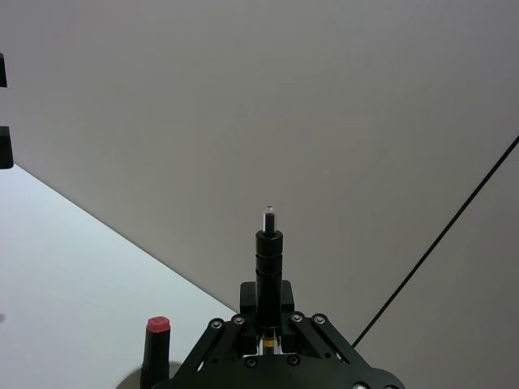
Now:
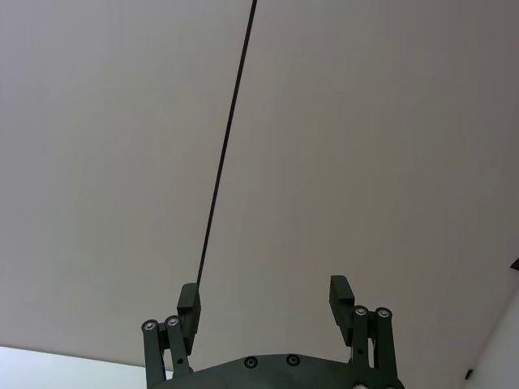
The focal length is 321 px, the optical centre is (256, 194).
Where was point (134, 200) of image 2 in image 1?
[369, 198]
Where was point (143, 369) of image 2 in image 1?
hidden
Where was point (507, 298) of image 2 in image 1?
out of view
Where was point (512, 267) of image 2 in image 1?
out of view
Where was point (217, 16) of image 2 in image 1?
out of view
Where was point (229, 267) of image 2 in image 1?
[436, 298]
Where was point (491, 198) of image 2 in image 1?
out of view
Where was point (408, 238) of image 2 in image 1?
out of view
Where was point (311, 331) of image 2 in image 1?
out of view
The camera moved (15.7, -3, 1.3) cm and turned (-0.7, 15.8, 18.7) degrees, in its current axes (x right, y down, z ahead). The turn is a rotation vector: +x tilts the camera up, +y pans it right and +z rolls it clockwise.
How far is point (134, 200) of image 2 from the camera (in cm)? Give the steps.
Same point in image 1: (369, 198)
Lens distortion: small
With the camera's turn undone = (369, 198) rotated by (0.7, -15.8, -18.7) degrees = (273, 173)
Disparity in x = 273 − 134 = 139 px
Pixels from centre = 273 − 256 = 17 px
Depth = (focal length × move right − pixels from centre × move ahead) ÷ disparity = (321 × 15.7 − 17 × 1.3) ÷ 139 = (5039.7 − 22.1) ÷ 139 = 5017.6 ÷ 139 = 36.1 cm
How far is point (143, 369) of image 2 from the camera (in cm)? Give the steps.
Same point in image 1: hidden, so can't triangulate
Depth ≈ 43.9 cm
